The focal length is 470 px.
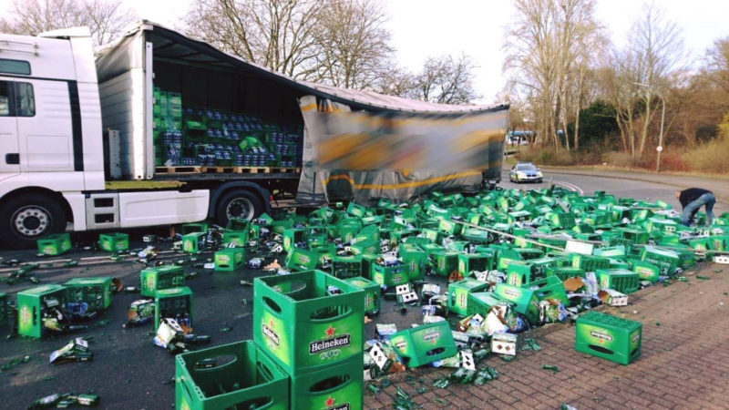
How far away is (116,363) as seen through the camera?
4312 millimetres

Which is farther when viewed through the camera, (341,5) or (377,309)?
(341,5)

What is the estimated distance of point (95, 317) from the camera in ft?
17.9

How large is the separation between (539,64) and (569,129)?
35.1 feet

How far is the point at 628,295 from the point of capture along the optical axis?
671cm

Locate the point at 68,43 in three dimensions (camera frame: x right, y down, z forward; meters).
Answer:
(-5.53, -3.02, 8.75)

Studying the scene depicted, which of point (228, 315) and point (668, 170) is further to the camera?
point (668, 170)

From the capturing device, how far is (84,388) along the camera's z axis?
385 cm

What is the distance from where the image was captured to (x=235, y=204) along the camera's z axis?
11.3 m

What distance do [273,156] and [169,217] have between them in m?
3.33

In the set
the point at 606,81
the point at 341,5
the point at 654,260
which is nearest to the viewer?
the point at 654,260

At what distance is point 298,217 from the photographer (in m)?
12.7

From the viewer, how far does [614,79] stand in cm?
4675

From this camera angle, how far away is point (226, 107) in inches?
543

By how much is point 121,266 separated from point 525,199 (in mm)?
11818

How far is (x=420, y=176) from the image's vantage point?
1522cm

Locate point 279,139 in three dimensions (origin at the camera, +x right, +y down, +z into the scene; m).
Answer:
(-2.30, -1.76, 12.66)

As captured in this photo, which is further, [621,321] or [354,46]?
[354,46]

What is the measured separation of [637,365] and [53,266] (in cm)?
842

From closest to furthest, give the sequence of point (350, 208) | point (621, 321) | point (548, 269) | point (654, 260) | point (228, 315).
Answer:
1. point (621, 321)
2. point (228, 315)
3. point (548, 269)
4. point (654, 260)
5. point (350, 208)

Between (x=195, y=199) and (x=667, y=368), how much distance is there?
29.7 ft

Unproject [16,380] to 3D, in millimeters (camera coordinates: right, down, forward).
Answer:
(-2951, 1489, 3975)

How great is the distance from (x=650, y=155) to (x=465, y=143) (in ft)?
117
